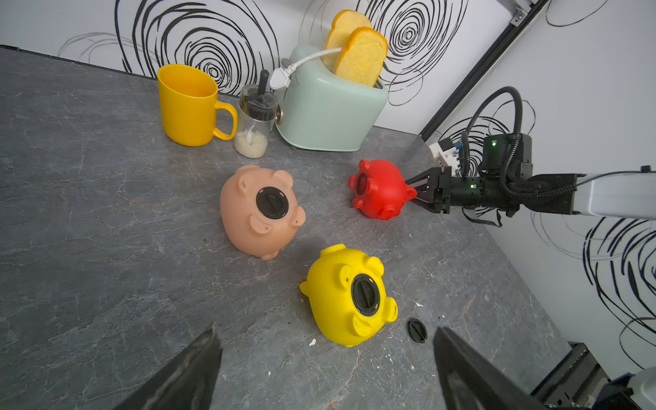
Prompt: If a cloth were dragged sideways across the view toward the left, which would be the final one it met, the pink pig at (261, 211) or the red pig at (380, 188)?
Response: the pink pig

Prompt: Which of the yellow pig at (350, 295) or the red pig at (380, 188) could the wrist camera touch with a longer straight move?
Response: the red pig

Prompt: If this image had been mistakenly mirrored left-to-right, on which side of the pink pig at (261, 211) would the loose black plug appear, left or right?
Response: left

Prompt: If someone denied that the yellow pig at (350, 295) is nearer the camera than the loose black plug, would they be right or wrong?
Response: wrong

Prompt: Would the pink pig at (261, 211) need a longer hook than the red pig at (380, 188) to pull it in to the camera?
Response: no

